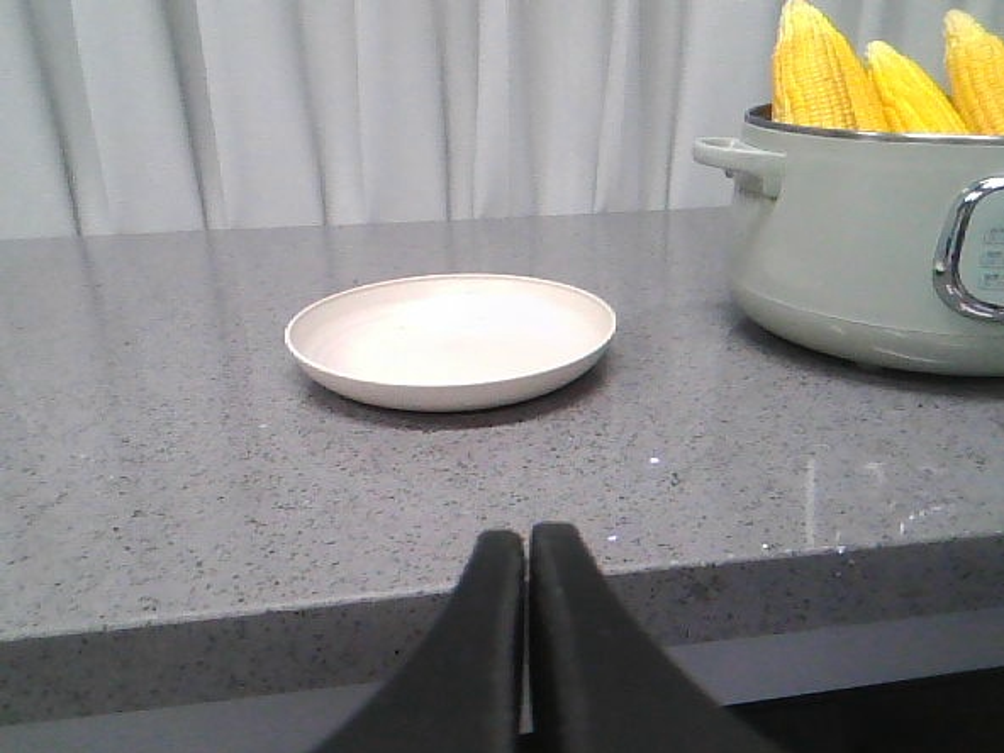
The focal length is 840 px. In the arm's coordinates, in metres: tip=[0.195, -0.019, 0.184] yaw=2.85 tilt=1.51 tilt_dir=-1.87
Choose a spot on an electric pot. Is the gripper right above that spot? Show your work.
Electric pot: at (894, 250)
Where the gripper would land: below the picture
Error right in the picture ≈ 0.198 m
Error up in the picture ≈ 0.325 m
Picture right, in the arm's axes = (cos(yaw), sin(yaw)) = (cos(2.85), sin(2.85)) = (-0.958, 0.287)
Picture up, in the arm's axes = (-sin(yaw), cos(yaw)) = (-0.287, -0.958)
Move = error right * picture right + error up * picture up = 0.198 * (-0.958, 0.287) + 0.325 * (-0.287, -0.958) = (-0.283, -0.255) m
New position = tip + move = (0.195, -0.019) + (-0.283, -0.255) = (-0.088, -0.274) m
Length of the move = sqrt((-0.283)^2 + (-0.255)^2) = 0.381 m
Lined up (within 0.02 m)? 0.381 >= 0.02, so no
